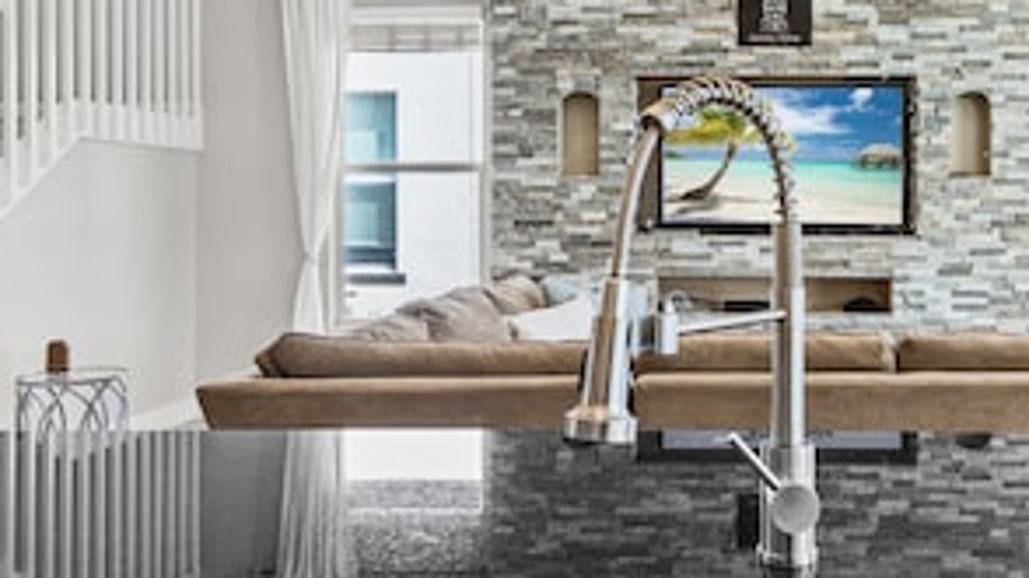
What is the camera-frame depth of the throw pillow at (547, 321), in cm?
457.4
